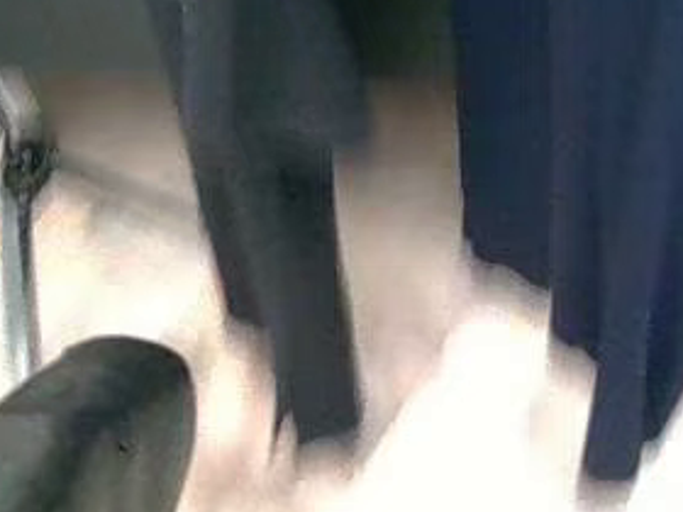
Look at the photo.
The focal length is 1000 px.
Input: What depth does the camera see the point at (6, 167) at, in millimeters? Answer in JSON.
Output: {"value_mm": 805}
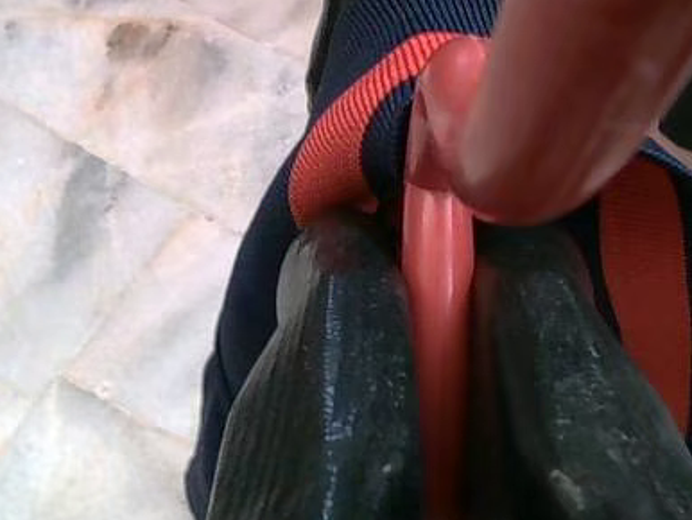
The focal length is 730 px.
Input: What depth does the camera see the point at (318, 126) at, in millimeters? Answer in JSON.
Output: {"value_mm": 92}
